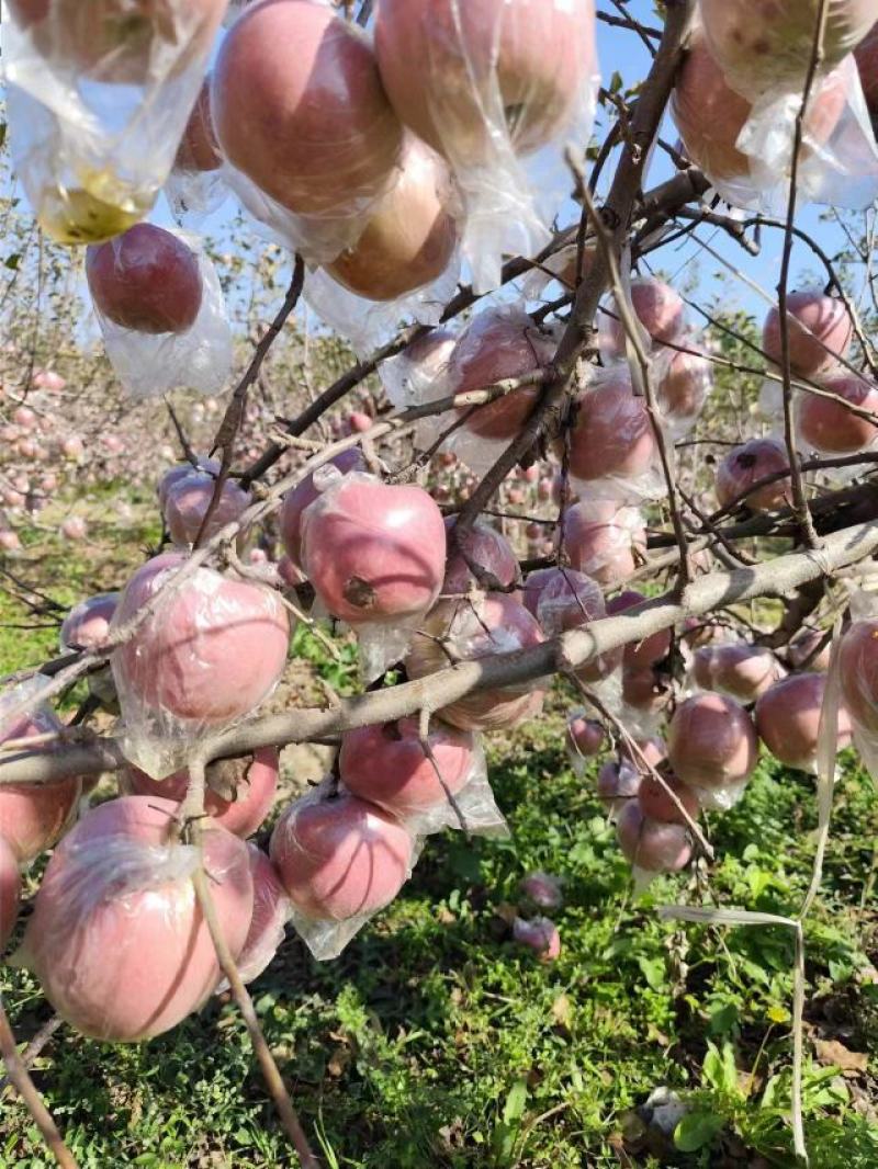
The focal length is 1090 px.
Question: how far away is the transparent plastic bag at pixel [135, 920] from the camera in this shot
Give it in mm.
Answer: 462 mm

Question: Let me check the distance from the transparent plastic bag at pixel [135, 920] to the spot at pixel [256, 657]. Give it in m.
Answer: 0.126 m

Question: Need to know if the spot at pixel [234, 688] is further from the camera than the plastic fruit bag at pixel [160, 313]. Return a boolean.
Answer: false

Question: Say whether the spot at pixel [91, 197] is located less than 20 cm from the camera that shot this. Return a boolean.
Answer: false

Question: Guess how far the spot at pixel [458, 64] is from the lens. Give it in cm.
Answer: 38.6 cm

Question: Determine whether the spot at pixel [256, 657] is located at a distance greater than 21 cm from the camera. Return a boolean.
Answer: true

